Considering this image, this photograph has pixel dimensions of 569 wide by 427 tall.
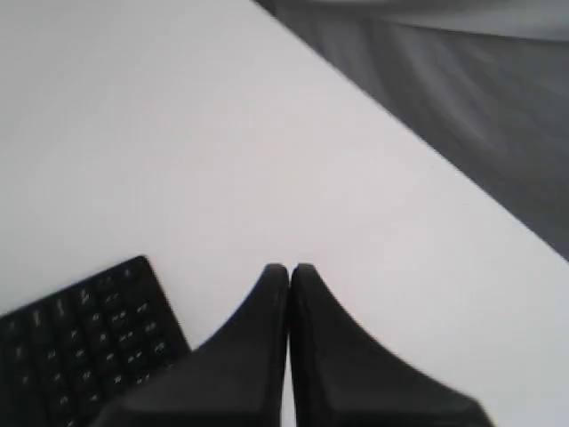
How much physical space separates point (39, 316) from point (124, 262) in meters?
0.07

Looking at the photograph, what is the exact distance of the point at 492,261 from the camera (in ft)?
1.43

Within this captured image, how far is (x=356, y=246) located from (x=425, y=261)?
2.65 inches

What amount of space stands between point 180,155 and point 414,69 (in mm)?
828

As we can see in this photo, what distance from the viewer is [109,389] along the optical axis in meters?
0.32

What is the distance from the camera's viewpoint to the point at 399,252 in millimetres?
437

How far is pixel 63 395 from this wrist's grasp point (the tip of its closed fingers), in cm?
28.0

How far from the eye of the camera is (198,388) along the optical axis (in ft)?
0.19

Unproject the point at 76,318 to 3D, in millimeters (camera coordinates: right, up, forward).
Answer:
(-168, -100, 358)

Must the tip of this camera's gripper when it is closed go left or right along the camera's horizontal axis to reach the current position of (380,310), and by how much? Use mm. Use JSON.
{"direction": "right", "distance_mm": 85}

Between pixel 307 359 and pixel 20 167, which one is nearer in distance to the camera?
pixel 307 359

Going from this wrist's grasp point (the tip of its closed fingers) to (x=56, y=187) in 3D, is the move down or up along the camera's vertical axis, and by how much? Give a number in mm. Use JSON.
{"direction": "up", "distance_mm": 42}

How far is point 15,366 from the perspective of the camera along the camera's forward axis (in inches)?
13.13

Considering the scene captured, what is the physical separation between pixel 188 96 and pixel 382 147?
0.26 m

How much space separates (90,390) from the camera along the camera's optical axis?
0.32 m

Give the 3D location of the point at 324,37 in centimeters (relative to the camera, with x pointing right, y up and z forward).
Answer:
(12.1, 47.9, 133.9)

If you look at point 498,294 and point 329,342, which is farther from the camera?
point 498,294

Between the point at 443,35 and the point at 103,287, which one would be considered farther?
the point at 443,35

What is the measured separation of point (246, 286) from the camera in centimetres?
40.6

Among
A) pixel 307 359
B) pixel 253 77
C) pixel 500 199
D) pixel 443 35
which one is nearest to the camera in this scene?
pixel 307 359

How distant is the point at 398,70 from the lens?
3.876 ft

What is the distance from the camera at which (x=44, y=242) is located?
425 millimetres

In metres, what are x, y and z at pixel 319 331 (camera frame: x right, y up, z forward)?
(0.006, -0.025, 0.080)

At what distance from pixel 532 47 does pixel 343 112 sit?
55.2 centimetres

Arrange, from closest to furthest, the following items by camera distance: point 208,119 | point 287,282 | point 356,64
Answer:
point 287,282, point 208,119, point 356,64

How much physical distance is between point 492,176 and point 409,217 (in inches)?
29.94

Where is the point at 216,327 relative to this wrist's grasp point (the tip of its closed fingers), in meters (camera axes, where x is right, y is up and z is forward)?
(-0.060, -0.081, 0.259)
